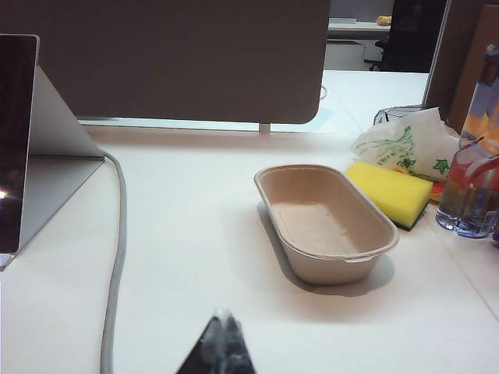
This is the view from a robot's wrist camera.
The along-axis distance from the fingertips to the beige tray seen at [335, 234] works out to 25.4 cm.
The left/right gap between the gripper fingers and the beige tray seen at [335, 234] measures 9.6 cm to the right.
In the left-right direction, the yellow sponge seen at [401, 195] is displaced from the claw by 17.7 cm to the right.
